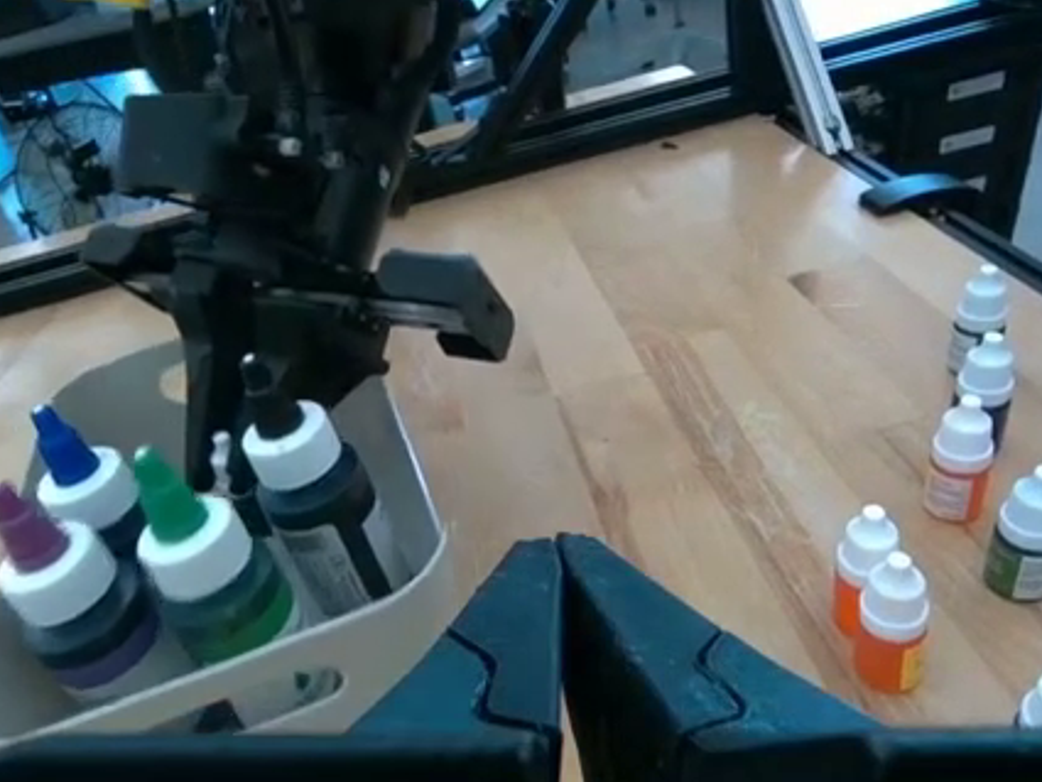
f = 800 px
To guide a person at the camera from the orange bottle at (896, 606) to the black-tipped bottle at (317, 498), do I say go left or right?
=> left
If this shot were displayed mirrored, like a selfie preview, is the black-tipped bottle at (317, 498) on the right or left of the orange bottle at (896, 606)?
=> right
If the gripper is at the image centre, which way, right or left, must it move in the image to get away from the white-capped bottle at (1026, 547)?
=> left
